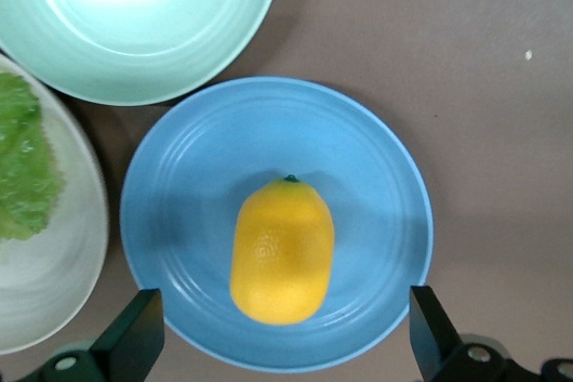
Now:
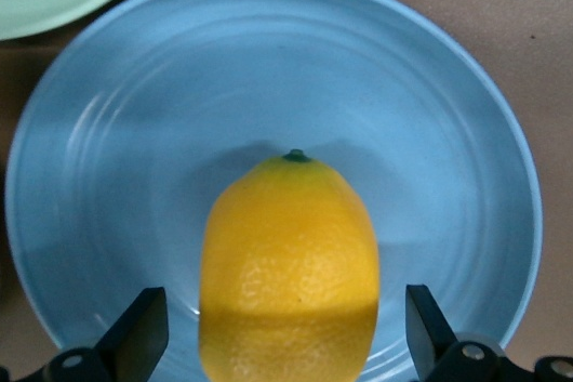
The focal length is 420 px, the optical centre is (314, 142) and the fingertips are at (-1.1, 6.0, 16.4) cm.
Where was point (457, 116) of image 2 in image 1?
[389, 161]
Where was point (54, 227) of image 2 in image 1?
[144, 214]
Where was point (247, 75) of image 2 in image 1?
[265, 129]
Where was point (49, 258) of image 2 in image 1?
[139, 232]
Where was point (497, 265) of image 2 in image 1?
[411, 252]
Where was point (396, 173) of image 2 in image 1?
[352, 192]
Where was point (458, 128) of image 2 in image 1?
[389, 168]
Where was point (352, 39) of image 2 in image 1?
[328, 113]
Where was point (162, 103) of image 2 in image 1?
[215, 143]
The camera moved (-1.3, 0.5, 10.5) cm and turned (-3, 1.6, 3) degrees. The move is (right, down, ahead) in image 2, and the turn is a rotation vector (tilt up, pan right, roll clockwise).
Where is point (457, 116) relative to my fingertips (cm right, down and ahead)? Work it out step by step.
In image 1: (389, 161)
Lens distortion: small
With the camera's turn undone = (389, 161) rotated by (3, -1.6, -3) degrees = (377, 135)
Shift in x = 377 - 457 = -80 px
Pixels from centre = 377 - 314 = 63 px
Depth = (focal length × move right - pixels from centre × move ahead) / shift = (420 × (-1.3) - 63 × 10.5) / (-80) = (-546 - 661.5) / (-80) = -1207.5 / (-80) = 15.1 cm
Right of the camera = (x - centre x) × depth / focal length = (457 - 314) × 15.1 / 420 = 5.1 cm
Down from the camera = (y - centre y) × depth / focal length = (116 - 142) × 15.1 / 420 = -0.9 cm
Offset = (right, down, depth) - fingertips = (5.1, -0.9, 15.1) - (-1.1, 6.0, 16.4) = (6.2, -6.9, -1.3) cm
Between the fingers? no
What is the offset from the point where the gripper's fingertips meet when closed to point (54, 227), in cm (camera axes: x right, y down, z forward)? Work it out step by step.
In image 1: (144, 214)
Lens distortion: small
With the camera's turn undone = (144, 214) rotated by (3, -1.6, -3) degrees = (135, 201)
Shift in x = 135 - 54 = 81 px
Pixels from centre = 135 - 314 = -179 px
Depth = (focal length × move right - pixels from centre × move ahead) / shift = (420 × (-1.3) - (-179) × 10.5) / 81 = (-546 - (-1879.5)) / 81 = 1333.5 / 81 = 16.5 cm
Right of the camera ≈ -10.4 cm
Down from the camera ≈ 3.4 cm
Offset = (right, down, depth) - fingertips = (-10.4, 3.4, 16.5) - (-1.1, 6.0, 16.4) = (-9.3, -2.6, 0.1) cm
Between the fingers? no
